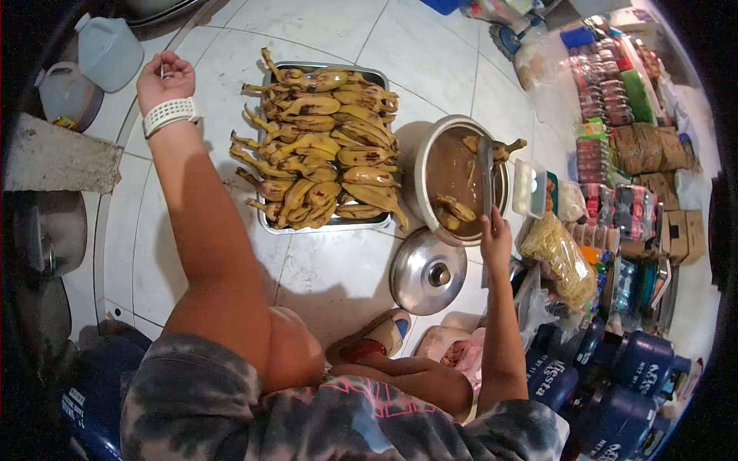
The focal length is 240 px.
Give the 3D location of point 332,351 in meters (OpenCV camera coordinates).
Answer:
(-0.088, 0.311, 0.553)

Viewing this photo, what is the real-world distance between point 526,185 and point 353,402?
85.1cm

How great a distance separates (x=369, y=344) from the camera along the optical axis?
54.5cm

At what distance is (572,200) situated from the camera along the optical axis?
0.810 meters

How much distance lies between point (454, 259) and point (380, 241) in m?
0.245

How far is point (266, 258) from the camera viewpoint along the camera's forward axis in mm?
489

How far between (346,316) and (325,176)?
0.338m

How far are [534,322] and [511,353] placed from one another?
0.736m

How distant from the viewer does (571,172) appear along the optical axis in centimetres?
91.1

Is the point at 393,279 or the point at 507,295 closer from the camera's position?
the point at 507,295

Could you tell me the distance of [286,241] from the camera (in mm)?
501

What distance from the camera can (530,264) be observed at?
30.64 inches

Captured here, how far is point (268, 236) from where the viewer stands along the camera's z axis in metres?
0.486

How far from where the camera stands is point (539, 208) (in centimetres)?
76.0

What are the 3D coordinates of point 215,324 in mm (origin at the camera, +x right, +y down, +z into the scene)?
(-125, 77, 158)

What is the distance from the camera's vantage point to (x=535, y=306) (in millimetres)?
766

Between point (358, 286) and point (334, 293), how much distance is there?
0.059 meters

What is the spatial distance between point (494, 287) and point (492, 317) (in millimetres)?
48

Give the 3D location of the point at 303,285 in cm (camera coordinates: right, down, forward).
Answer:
(-14.5, 12.4, 52.6)
